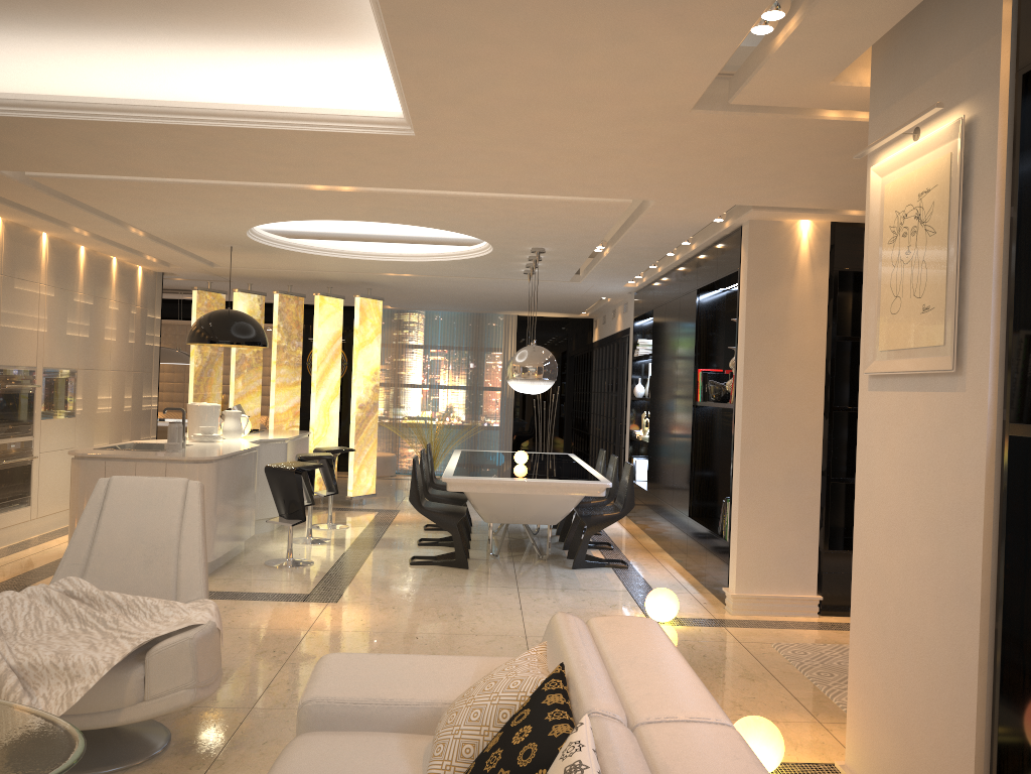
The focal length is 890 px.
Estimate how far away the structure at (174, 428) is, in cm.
684.5
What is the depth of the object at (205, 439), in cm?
768.0
